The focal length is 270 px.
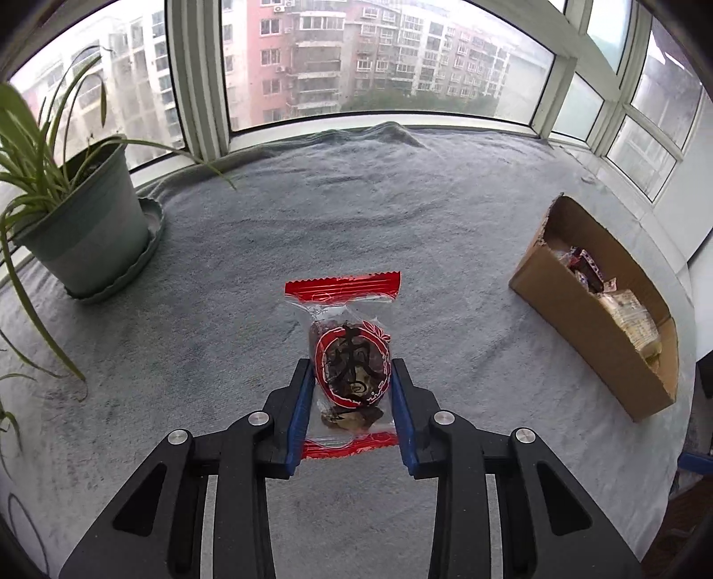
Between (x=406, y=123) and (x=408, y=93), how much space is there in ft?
0.23

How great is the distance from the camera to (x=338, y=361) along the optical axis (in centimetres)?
10.4

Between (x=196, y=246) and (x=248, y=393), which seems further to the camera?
(x=196, y=246)

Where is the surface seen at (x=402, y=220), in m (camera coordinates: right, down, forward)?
(0.053, -0.080, 0.278)

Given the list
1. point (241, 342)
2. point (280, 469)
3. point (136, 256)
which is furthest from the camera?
point (136, 256)

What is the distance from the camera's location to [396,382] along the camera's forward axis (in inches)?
3.88

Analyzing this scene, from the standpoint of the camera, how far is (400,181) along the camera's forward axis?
1.061ft

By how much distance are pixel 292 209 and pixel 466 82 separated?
513 millimetres

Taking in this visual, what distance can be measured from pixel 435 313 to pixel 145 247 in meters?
0.29

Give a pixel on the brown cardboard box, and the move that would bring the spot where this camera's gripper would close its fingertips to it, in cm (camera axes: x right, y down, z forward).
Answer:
[575, 330], offset (21.2, -0.3, 6.3)

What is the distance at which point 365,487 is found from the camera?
0.14 meters

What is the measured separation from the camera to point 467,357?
0.19 metres

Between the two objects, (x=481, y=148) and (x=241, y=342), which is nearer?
(x=241, y=342)

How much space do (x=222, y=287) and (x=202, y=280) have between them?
22 millimetres

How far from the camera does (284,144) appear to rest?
34.8 centimetres

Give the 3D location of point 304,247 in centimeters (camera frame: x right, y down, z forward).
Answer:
(-4.3, -4.4, 24.4)

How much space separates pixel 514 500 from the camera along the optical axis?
0.147 feet

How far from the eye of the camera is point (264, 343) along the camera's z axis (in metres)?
0.19
